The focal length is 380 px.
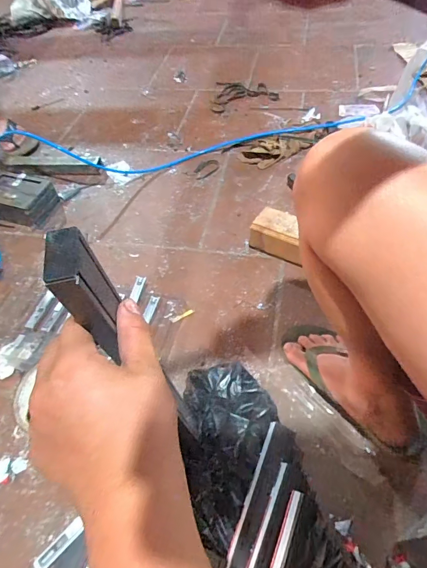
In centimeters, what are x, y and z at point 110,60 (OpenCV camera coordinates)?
(-41.9, -90.7, 148.1)

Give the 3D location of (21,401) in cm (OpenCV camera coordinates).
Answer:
(-27.4, 16.6, 56.1)

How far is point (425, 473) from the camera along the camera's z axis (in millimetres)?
592

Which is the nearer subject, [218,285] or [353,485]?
[353,485]

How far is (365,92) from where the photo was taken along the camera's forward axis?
1.196 meters

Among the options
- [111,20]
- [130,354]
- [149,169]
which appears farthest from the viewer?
[111,20]

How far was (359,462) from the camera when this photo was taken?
0.612 m

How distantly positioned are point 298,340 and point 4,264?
2.302 feet

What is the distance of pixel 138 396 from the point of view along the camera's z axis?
221 mm

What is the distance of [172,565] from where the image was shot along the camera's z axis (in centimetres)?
18.0

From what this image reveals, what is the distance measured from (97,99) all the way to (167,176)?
52.1 centimetres

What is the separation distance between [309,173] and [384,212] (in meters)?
0.090

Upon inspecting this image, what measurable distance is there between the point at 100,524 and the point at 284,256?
70.9 cm

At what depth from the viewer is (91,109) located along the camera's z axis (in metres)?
1.311

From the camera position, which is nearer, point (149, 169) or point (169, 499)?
point (169, 499)

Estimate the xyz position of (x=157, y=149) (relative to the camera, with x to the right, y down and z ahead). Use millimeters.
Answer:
(-174, -422, 1156)

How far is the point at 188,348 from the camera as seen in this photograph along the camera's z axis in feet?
2.471

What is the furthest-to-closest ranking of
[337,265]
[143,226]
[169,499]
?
[143,226], [337,265], [169,499]

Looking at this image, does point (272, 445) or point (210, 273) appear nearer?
point (272, 445)

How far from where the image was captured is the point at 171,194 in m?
1.016

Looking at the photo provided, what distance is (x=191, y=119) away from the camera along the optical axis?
1226 millimetres

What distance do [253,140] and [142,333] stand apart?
3.099ft

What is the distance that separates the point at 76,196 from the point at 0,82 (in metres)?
0.786
